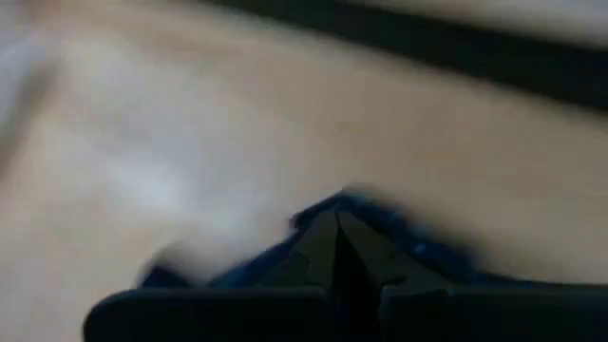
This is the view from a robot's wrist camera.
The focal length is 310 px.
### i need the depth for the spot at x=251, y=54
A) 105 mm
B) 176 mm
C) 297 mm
B

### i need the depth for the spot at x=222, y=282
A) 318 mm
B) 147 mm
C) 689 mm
B

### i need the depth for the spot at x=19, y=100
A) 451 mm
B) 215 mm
B

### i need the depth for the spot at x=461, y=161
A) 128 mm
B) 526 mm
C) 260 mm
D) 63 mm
A

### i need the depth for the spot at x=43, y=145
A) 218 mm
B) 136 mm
A

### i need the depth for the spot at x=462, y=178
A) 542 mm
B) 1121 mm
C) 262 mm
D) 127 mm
D

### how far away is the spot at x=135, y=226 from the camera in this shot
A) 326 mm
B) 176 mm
B

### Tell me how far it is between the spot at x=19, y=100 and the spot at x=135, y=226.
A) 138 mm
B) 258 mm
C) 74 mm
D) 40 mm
A

